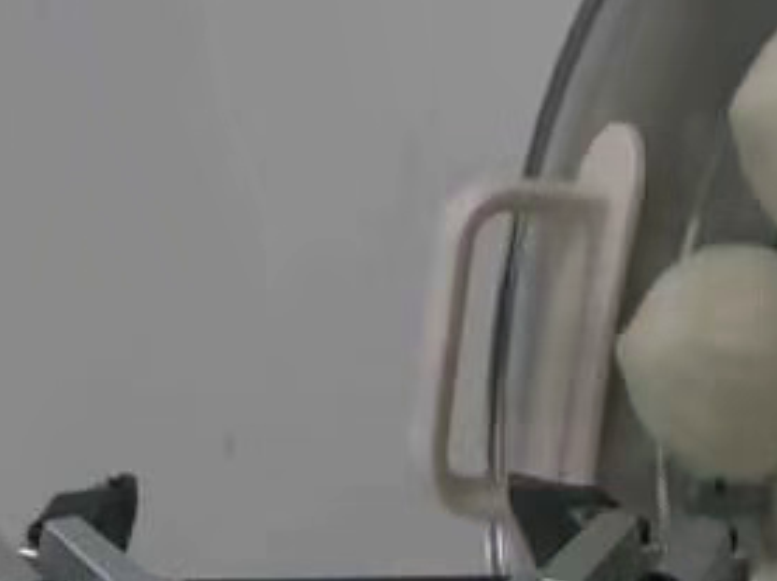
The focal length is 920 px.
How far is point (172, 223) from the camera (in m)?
0.524
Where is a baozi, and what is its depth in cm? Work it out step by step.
Pixel: (725, 366)
Opposite edges: (723, 245), (723, 478)
Size in the image = 478 - 245 = 233 px
Real size ≈ 7.6 cm
Depth = focal length * real size / size in the image = 920 * 7.6 / 233 = 30.0 cm
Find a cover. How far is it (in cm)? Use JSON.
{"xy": [685, 60], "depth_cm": 32.4}
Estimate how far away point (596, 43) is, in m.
0.334
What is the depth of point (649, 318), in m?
0.312
